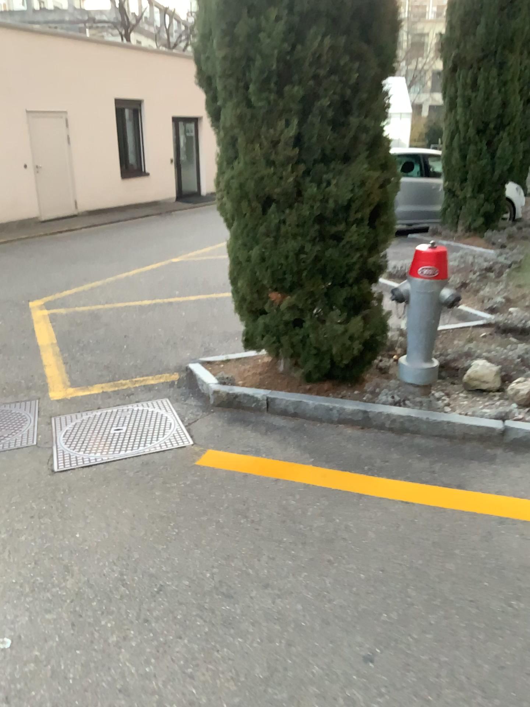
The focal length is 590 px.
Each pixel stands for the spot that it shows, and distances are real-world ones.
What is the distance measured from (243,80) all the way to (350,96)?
21.1 inches

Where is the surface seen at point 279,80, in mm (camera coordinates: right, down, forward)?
(72, -1278, 2838)

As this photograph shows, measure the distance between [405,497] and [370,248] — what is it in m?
1.39

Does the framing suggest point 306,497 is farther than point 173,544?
Yes

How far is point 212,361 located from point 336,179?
5.10 feet

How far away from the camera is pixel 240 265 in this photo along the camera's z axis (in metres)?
3.40

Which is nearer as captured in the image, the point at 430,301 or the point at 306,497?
the point at 306,497

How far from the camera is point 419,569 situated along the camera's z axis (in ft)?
6.80

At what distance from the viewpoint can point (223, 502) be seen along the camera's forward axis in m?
2.51

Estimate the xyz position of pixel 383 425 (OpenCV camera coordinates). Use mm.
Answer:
(622, 413, 3059)

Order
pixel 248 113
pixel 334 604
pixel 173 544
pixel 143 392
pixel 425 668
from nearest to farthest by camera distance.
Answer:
pixel 425 668, pixel 334 604, pixel 173 544, pixel 248 113, pixel 143 392

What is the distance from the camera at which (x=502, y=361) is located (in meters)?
3.60

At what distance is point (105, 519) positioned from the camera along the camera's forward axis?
7.97ft

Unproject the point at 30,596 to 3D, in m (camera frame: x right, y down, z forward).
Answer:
(-0.80, 0.86, 2.03)

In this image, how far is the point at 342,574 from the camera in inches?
81.3

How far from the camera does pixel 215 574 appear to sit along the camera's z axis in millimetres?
2100

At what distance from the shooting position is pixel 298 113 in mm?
2881

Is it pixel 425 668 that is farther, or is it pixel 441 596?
pixel 441 596

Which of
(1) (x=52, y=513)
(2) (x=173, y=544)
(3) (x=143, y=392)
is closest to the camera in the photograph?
(2) (x=173, y=544)

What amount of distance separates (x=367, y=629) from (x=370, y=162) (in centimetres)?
223

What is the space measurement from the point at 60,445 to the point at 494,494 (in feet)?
6.85

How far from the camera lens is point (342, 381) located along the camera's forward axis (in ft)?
11.6

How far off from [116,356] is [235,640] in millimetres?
2956
